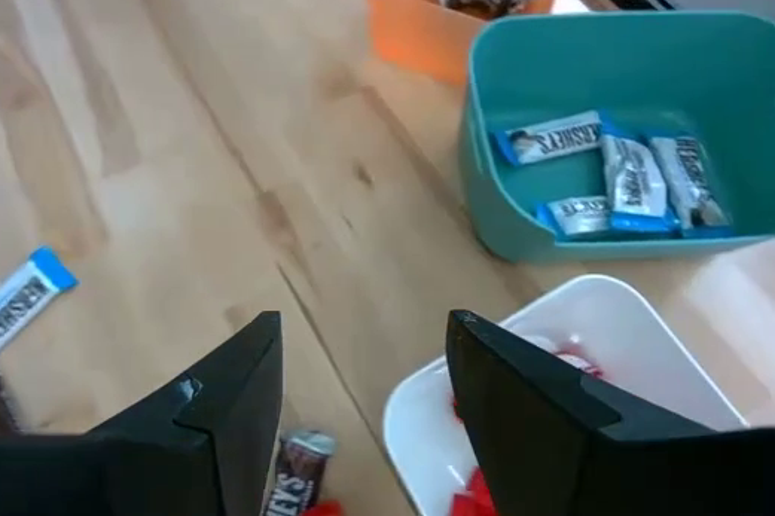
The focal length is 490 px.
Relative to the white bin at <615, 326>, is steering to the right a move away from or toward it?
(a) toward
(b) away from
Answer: (a)
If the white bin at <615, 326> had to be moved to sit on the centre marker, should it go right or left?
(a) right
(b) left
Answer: (b)
